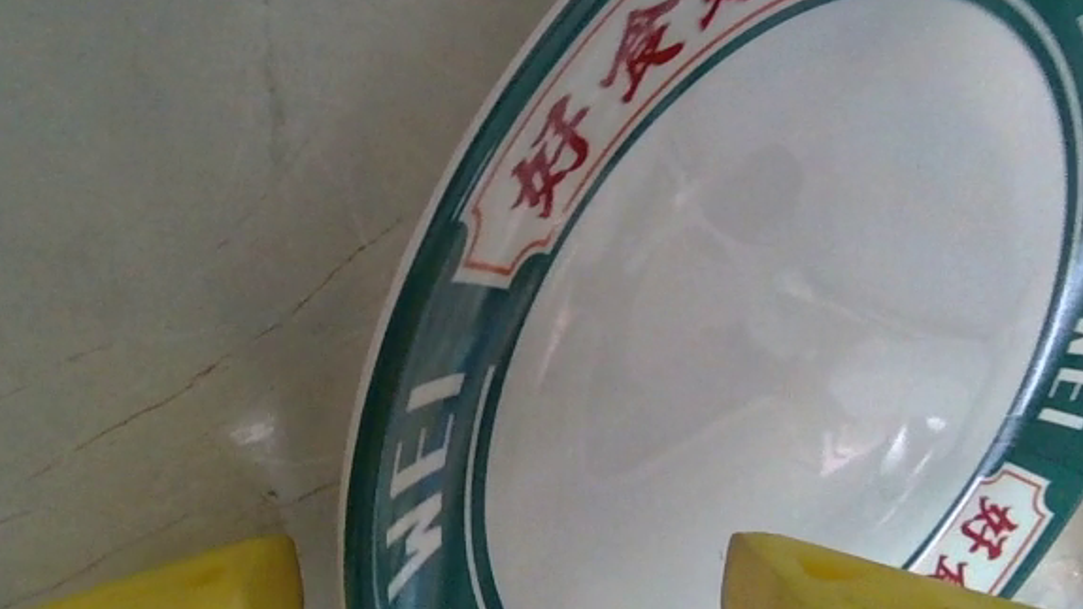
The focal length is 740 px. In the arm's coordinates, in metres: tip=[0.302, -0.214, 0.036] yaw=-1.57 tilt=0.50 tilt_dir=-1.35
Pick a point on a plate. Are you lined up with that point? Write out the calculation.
Plate: at (763, 263)
Where the gripper would land: (484, 538)
Gap right in the image ≈ 0.052 m
Gap up in the image ≈ 0.029 m
Image right, in the arm's axes = (cos(yaw), sin(yaw)) = (cos(-1.57), sin(-1.57)) = (0.001, -1.000)
Image up, in the arm's axes = (-sin(yaw), cos(yaw)) = (1.000, 0.001)
Move = gap right * image right + gap up * image up = 0.052 * (0.001, -1.000) + 0.029 * (1.000, 0.001) = (0.029, -0.052) m
Goal = tip + move = (0.302, -0.214) + (0.029, -0.052) = (0.331, -0.266) m
Distance to move = sqrt(0.029^2 + (-0.052)^2) = 0.060 m
Lined up (within 0.02 m)? 0.060 >= 0.02, so no
